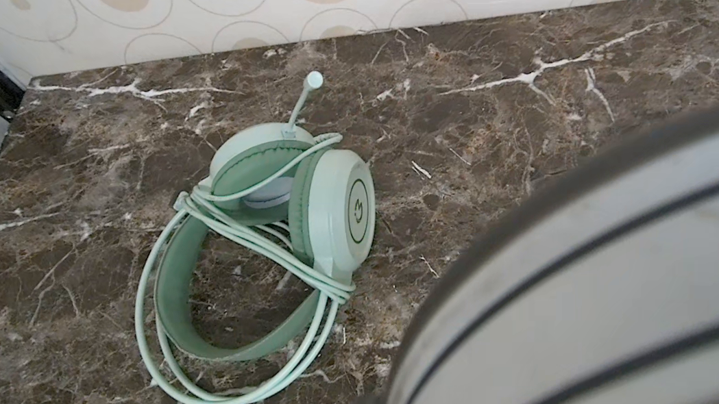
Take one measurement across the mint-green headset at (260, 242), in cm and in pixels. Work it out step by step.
Real size ≈ 17.6 cm
Edges: (176, 198), (352, 291)
Size in the image = √((352 − 176)² + (291 − 198)²) = 199 px
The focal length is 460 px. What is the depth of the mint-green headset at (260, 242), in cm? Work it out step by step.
Depth = focal length × real size / size in the image = 460 × 17.6 / 199 = 40.7 cm
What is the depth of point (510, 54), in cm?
53.2
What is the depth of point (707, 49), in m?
0.512
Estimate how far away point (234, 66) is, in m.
0.558
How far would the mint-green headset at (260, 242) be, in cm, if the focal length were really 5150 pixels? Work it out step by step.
Depth = focal length × real size / size in the image = 5150 × 17.6 / 199 = 455.5 cm
